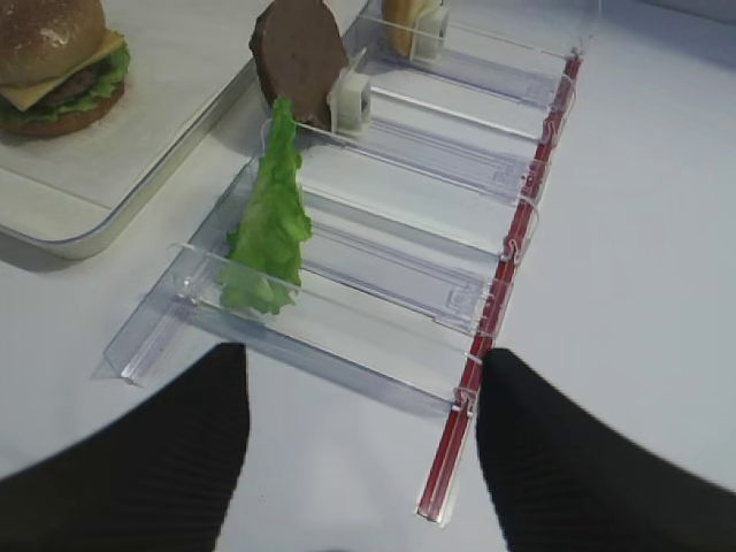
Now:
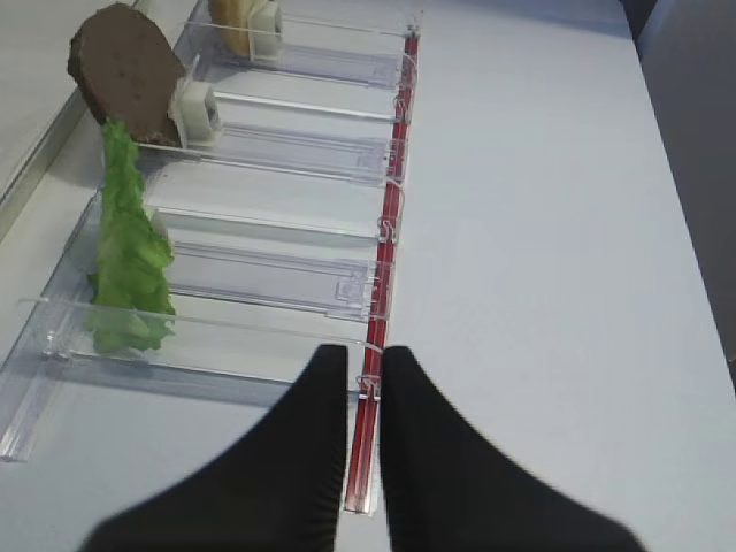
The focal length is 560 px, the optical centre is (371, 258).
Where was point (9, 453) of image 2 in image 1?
[132, 377]
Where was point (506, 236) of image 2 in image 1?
[637, 282]
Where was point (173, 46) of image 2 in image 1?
[342, 36]
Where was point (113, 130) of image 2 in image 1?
[283, 107]
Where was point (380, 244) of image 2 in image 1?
[501, 262]
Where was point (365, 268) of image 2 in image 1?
[481, 282]
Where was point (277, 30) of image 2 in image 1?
[441, 34]
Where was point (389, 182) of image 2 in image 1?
[523, 202]
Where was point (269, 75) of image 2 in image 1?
[424, 77]
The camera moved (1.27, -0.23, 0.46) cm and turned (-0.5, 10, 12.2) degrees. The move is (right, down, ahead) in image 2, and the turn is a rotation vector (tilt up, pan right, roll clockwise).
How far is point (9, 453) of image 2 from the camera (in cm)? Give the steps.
In image 1: (132, 377)
Lens distortion: small
With the camera's turn undone = (132, 377) rotated by (0.5, -10, -12.2) degrees = (42, 446)
Parallax in x = 42 - 9 = 33 px
Pixels from centre = 42 - 371 = -329 px
Depth = (focal length * move right - pixels from centre * move ahead) / parallax = (560 * 1.27 - (-329) * 0.46) / 33 = (711.2 - (-151.34)) / 33 = 862.54 / 33 = 26.1 cm
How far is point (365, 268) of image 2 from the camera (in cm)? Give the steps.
In image 1: (481, 282)
Lens distortion: small
With the camera's turn undone = (481, 282) rotated by (0.5, -10, -12.2) degrees = (385, 264)
Parallax in x = 385 - 365 = 20 px
Pixels from centre = 385 - 371 = 14 px
Depth = (focal length * move right - pixels from centre * move ahead) / parallax = (560 * 1.27 - 14 * 0.46) / 20 = (711.2 - 6.44) / 20 = 704.76 / 20 = 35.2 cm
